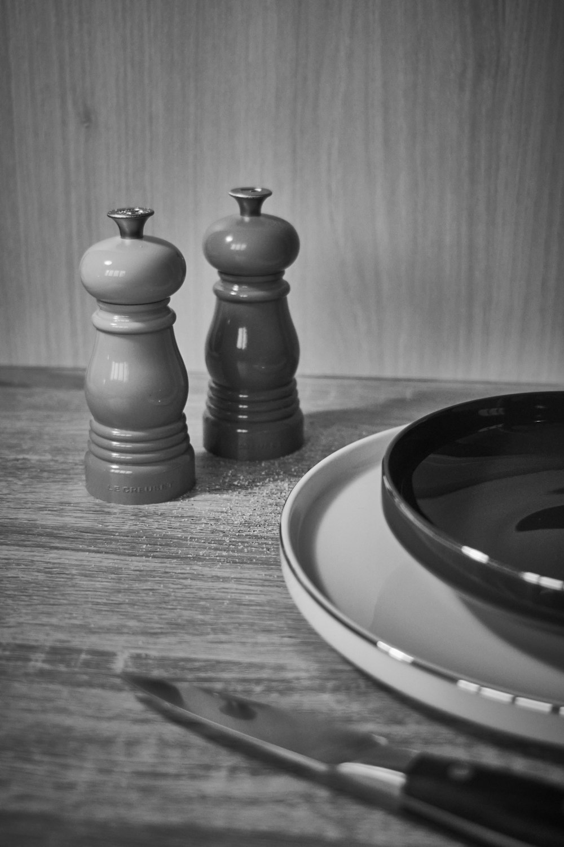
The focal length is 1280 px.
Distance, the grinder bulbous top at (132,263) to point (203,610) in mm?
=> 144 mm.
Depth to the grinder bulbous top at (132,263), please. I need it in mm.
=> 508 mm.
Is the camera more than 290 mm away from point (433,174)?
=> Yes.
What distance separates point (126,568) from the camera in mm?
=> 482 mm.
I'd like the distance from the camera to point (493,280). I need it in mm.
=> 688 mm.
Checking: how far is point (203,610) from my camera right now in mm?
=> 454 mm.
Find the distance between point (433,174) and point (126,568). I need it in mm.
=> 294 mm.
